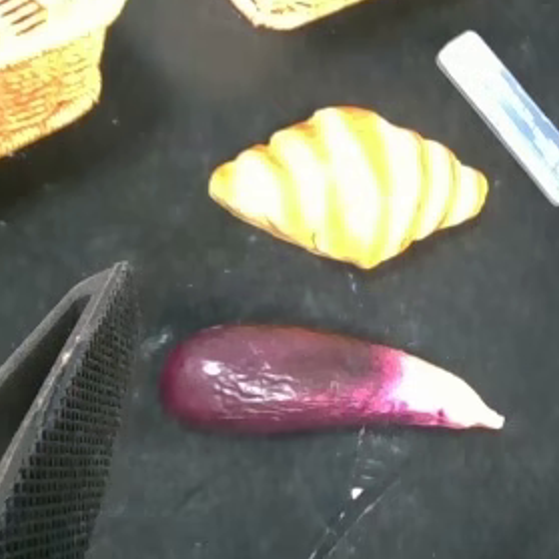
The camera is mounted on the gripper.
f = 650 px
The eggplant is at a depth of 0.257 m.
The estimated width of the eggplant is 0.040 m.
